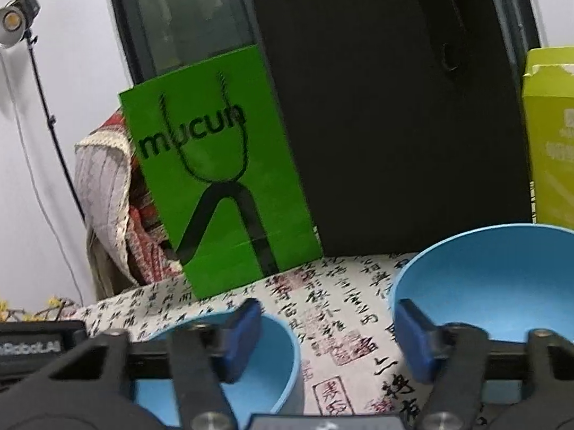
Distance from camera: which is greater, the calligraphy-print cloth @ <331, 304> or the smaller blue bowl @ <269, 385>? calligraphy-print cloth
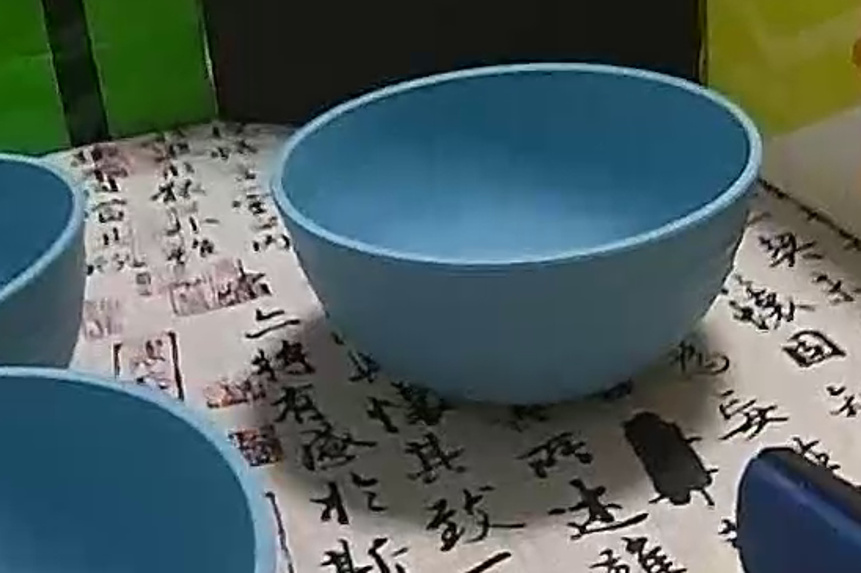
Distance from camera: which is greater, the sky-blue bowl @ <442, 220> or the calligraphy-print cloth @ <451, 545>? sky-blue bowl
